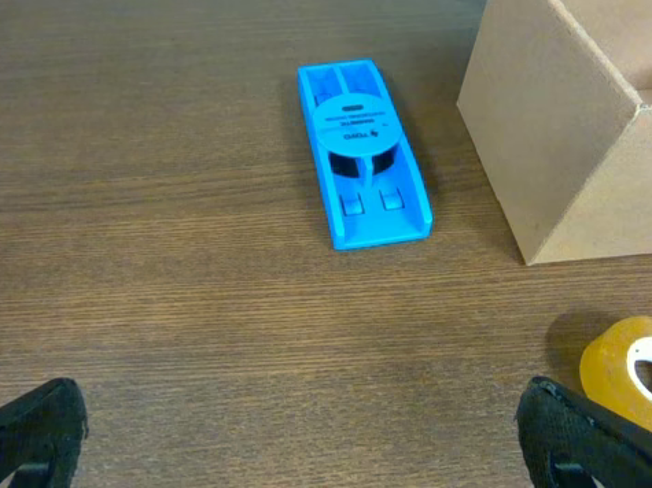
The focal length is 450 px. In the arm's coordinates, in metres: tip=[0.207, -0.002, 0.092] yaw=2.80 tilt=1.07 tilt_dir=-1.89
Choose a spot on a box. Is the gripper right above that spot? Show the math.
Box: pixel (603, 103)
Going straight down, the gripper lands at: (314, 472)
Gap right in the picture ≈ 0.111 m
Gap up in the picture ≈ 0.112 m
Picture right, in the arm's axes = (cos(yaw), sin(yaw)) = (cos(2.80), sin(2.80)) = (-0.942, 0.335)
Picture up, in the arm's axes = (-sin(yaw), cos(yaw)) = (-0.335, -0.942)
Move = gap right * picture right + gap up * picture up = 0.111 * (-0.942, 0.335) + 0.112 * (-0.335, -0.942) = (-0.142, -0.068) m
New position = tip + move = (0.207, -0.002) + (-0.142, -0.068) = (0.065, -0.070) m
Distance to move = sqrt((-0.142)^2 + (-0.068)^2) = 0.157 m
Lined up (within 0.02 m)? 0.157 >= 0.02, so no
